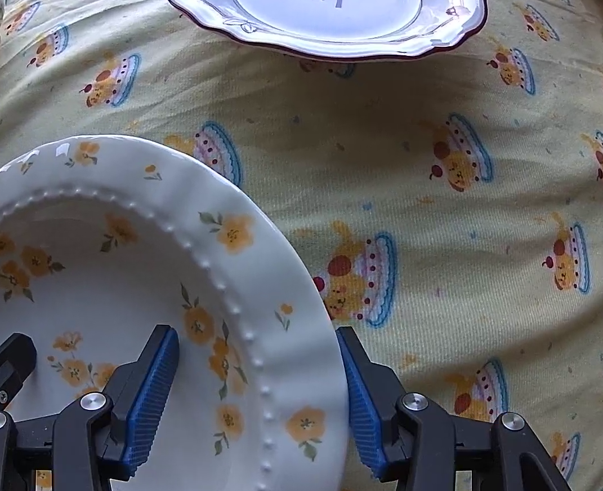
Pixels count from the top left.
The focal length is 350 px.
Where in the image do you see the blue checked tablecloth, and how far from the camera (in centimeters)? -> I can't spot any blue checked tablecloth.
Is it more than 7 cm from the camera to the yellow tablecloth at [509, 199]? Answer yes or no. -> yes
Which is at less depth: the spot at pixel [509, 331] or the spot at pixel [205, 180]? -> It's the spot at pixel [205, 180].
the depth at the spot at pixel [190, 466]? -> 11.3 cm, roughly.
